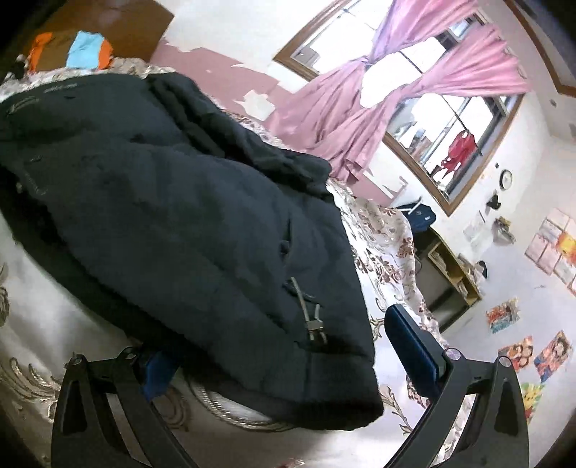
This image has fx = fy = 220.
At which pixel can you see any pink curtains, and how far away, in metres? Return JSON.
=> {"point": [363, 130], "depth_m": 1.2}
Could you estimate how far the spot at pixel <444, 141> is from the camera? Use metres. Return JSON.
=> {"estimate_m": 1.3}
